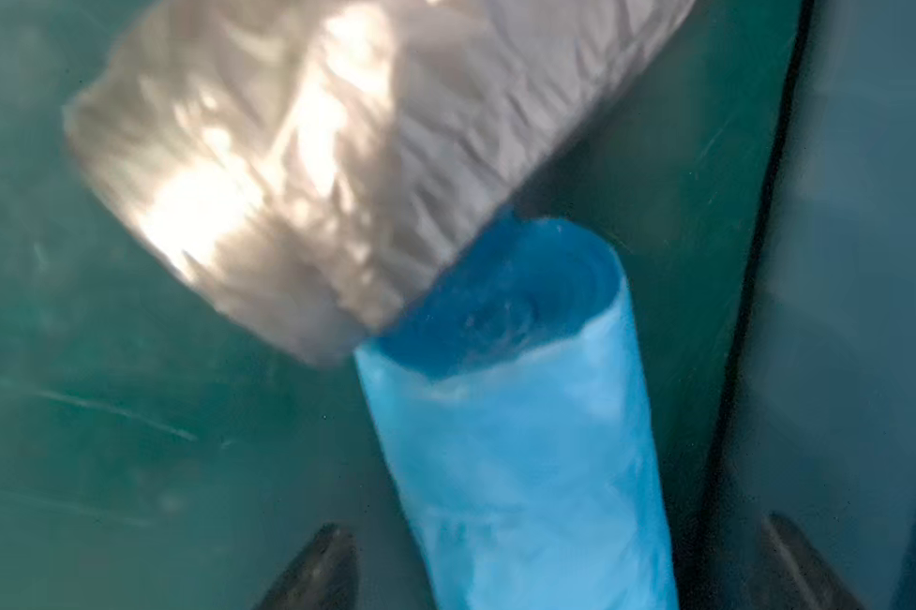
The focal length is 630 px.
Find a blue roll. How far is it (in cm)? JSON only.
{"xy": [506, 394], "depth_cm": 8.6}
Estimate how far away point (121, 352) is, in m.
0.10
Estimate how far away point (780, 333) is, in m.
0.15
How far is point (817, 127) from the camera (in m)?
0.15
